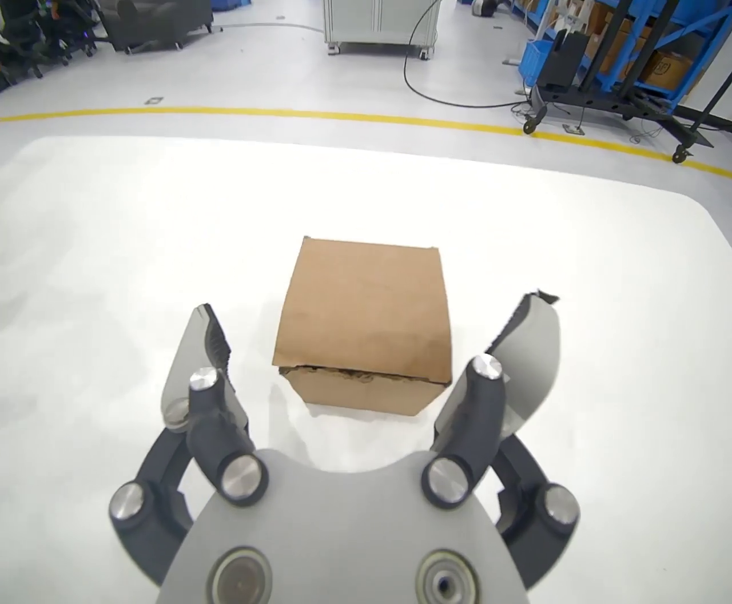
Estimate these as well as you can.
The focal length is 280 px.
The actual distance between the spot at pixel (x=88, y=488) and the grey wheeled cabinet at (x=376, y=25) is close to 3090 mm.
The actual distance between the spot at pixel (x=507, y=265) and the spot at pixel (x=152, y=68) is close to 3564 mm.
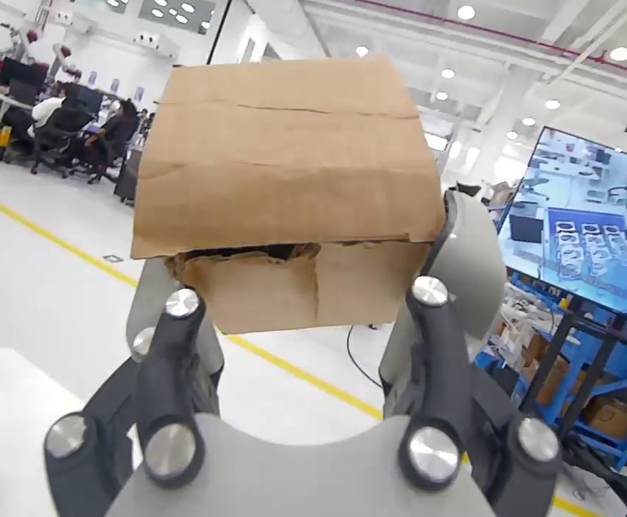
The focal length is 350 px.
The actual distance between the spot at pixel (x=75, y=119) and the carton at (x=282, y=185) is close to 4874 mm.
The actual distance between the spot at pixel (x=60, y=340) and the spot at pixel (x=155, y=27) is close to 6502 mm.
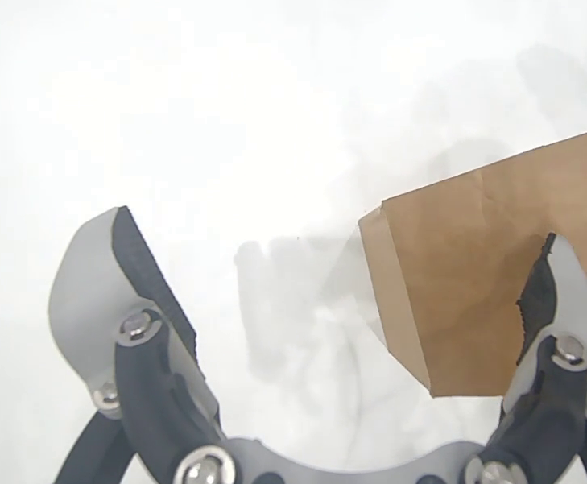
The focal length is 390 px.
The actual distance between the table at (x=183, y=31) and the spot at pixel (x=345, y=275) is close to 182 mm.
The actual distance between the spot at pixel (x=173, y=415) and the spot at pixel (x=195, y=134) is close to 194 mm.
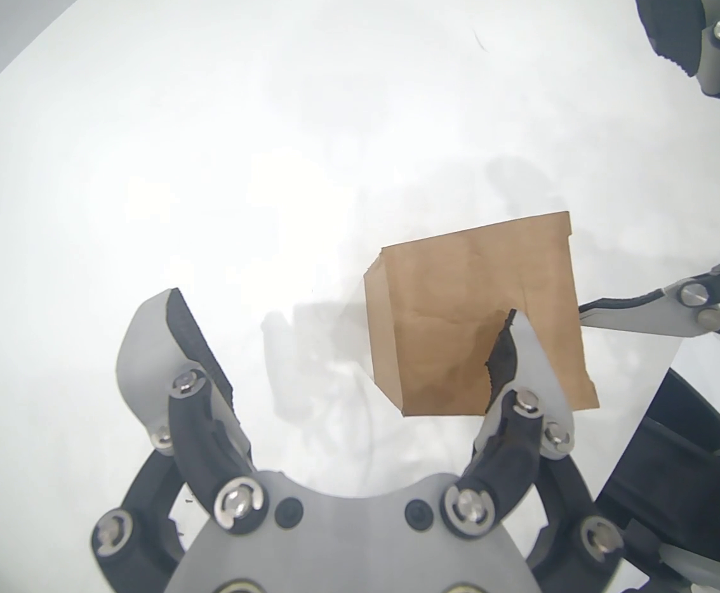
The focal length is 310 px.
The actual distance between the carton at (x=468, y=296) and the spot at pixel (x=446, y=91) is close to 207 mm.
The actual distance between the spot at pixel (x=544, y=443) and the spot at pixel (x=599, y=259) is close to 240 mm.
